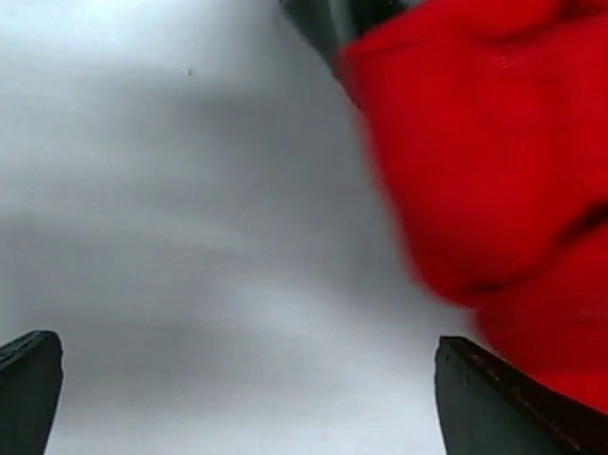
- Find the distance between pixel column 244, row 239 and the camera. Report lengths in millimetres.
- about 247 mm
- Need depth of pixel column 297, row 244 from the camera. Report lengths in millimetres.
- about 253 mm
- From where this photo was taken, how far away is pixel column 320, row 93? Report lengths in millimetres.
- about 236 mm
- Estimate depth: pixel column 191, row 52. Report lengths in millimetres.
- about 223 mm
